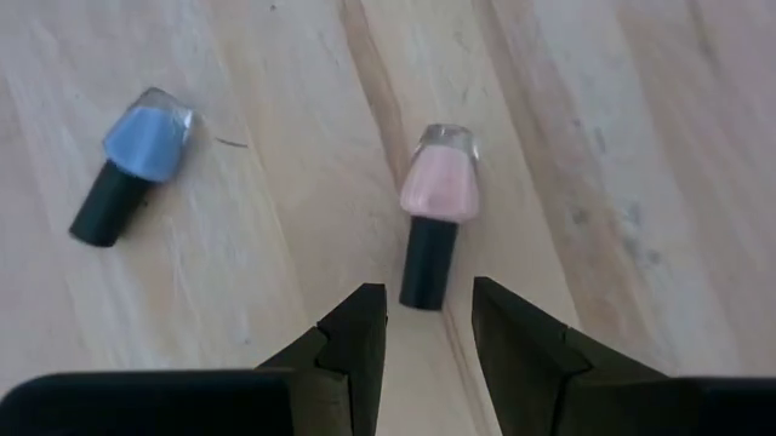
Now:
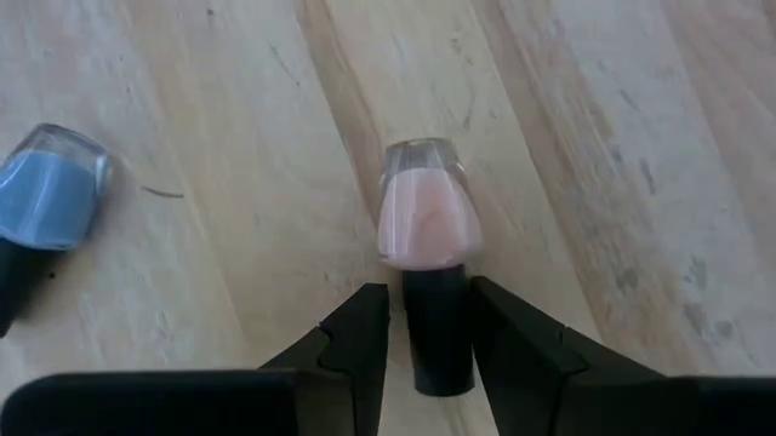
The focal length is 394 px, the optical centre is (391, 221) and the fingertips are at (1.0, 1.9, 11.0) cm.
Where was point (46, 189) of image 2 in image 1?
[151, 136]
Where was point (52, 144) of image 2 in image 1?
[156, 103]
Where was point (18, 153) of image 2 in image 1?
[132, 109]
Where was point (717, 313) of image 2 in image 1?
[648, 244]
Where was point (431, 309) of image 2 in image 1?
[429, 244]
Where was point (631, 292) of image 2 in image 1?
[584, 227]
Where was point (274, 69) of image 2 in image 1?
[320, 50]
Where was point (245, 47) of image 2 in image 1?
[298, 35]
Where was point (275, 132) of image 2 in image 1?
[319, 100]
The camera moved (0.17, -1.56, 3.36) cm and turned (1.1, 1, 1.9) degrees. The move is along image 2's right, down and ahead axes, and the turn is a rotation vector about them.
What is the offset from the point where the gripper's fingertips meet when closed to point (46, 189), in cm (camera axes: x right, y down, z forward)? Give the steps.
Match in image 1: (151, 136)
Lens distortion: small
With the camera's turn undone = (151, 136) rotated by (-1.1, -1, -1.9) degrees = (140, 151)
Parallax in x = 140 - 46 = 94 px
Pixels from centre = 140 - 391 = -251 px
Depth = (focal length * move right - pixels from centre * move ahead) / parallax = (394 * 0.17 - (-251) * 3.36) / 94 = (66.98 - (-843.36)) / 94 = 910.34 / 94 = 9.7 cm
Right of the camera = (x - centre x) * depth / focal length = (46 - 391) * 9.7 / 394 = -8.5 cm
Down from the camera = (y - centre y) * depth / focal length = (189 - 221) * 9.7 / 394 = -0.8 cm
From the fingertips = (right, down, depth) - fingertips = (-8.5, -0.8, 9.7) - (1.0, 1.9, 11.0) = (-9.5, -2.7, -1.3) cm
Between the fingers? no
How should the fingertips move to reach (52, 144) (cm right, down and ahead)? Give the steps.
Match in image 1: (156, 103)
Lens distortion: small
With the camera's turn undone = (156, 103) rotated by (-1.1, -1, -1.9) degrees = (144, 118)
Parallax in x = 144 - 52 = 92 px
Pixels from centre = 144 - 391 = -247 px
Depth = (focal length * move right - pixels from centre * move ahead) / parallax = (394 * 0.17 - (-247) * 3.36) / 92 = (66.98 - (-829.92)) / 92 = 896.9 / 92 = 9.7 cm
Right of the camera = (x - centre x) * depth / focal length = (52 - 391) * 9.7 / 394 = -8.3 cm
Down from the camera = (y - centre y) * depth / focal length = (144 - 221) * 9.7 / 394 = -1.9 cm
From the fingertips = (right, down, depth) - fingertips = (-8.3, -1.9, 9.7) - (1.0, 1.9, 11.0) = (-9.3, -3.8, -1.3) cm
Between the fingers? no
